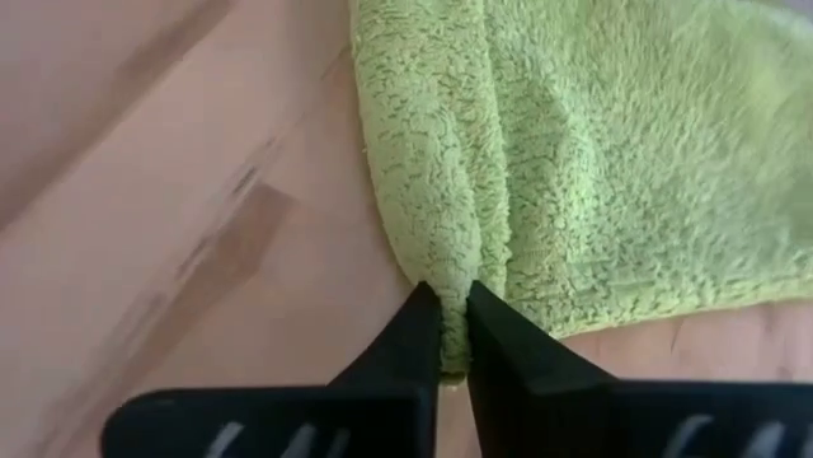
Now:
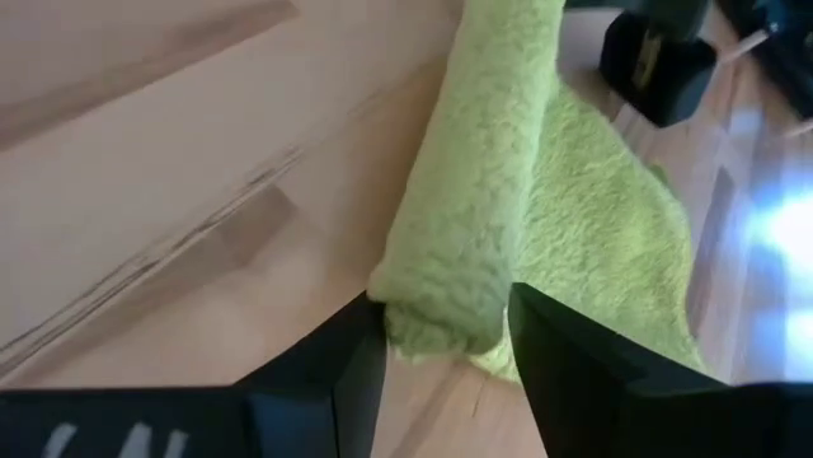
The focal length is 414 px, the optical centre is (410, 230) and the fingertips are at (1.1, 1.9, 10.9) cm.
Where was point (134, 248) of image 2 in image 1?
[137, 289]
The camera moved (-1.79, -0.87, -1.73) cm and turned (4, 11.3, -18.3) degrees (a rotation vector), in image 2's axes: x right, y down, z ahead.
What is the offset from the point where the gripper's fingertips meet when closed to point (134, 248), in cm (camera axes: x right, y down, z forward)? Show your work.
In image 1: (137, 289)
Lens distortion: small
With the camera's turn undone = (137, 289) rotated by (-4, -11.3, 18.3) degrees = (-12, 211)
Shift in x = -12 - 134 = -146 px
Pixels from centre = -12 - 410 = -422 px
Depth = (focal length * move right - pixels from centre * move ahead) / shift = (414 * (-1.79) - (-422) * (-1.73)) / (-146) = (-741.06 - 730.06) / (-146) = -1471.12 / (-146) = 10.1 cm
Right of the camera = (x - centre x) * depth / focal length = (134 - 410) * 10.1 / 414 = -6.7 cm
Down from the camera = (y - centre y) * depth / focal length = (248 - 230) * 10.1 / 414 = 0.4 cm
Offset = (right, down, depth) - fingertips = (-6.7, 0.4, 10.1) - (1.1, 1.9, 10.9) = (-7.8, -1.5, -0.8) cm
Would closing now pinch that exact spot? no
